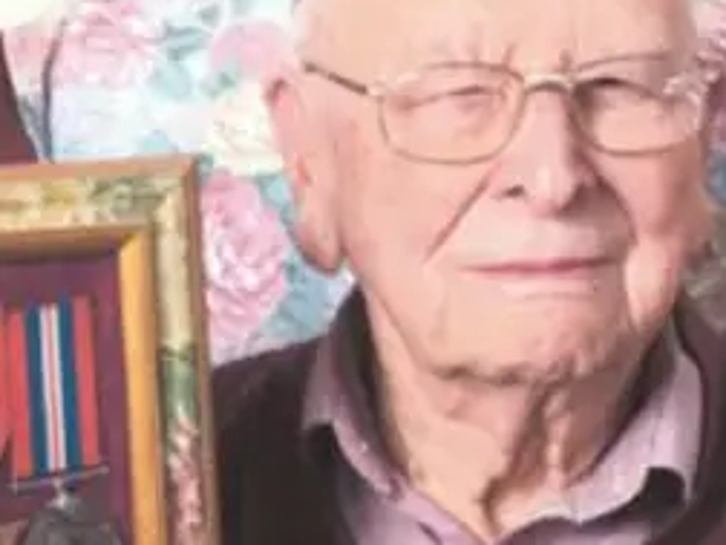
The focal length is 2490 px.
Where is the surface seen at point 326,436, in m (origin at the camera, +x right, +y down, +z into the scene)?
(-0.02, 0.09, 1.36)

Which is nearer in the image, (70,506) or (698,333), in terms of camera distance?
(70,506)

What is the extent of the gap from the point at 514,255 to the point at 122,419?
0.21 meters

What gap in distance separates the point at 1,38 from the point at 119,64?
0.08 meters

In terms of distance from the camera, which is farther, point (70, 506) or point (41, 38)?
point (41, 38)

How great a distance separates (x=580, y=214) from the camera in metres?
1.22

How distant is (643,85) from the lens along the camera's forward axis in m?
1.23

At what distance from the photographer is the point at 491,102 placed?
4.00 feet

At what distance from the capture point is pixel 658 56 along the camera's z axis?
1233mm

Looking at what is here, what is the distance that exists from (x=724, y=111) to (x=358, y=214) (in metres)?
0.39

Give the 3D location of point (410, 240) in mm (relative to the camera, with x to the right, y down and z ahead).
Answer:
(24, -16, 1244)

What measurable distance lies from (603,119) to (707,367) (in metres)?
0.19

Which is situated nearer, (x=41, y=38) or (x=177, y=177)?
(x=177, y=177)

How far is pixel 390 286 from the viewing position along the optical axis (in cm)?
126

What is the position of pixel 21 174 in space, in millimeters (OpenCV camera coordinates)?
(-156, -45, 1135)

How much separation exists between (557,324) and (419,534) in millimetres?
178

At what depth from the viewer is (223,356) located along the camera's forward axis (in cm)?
157

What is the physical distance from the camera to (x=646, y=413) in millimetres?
1342

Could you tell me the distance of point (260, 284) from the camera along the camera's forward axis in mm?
1574

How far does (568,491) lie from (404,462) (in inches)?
3.5

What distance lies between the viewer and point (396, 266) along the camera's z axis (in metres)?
1.25
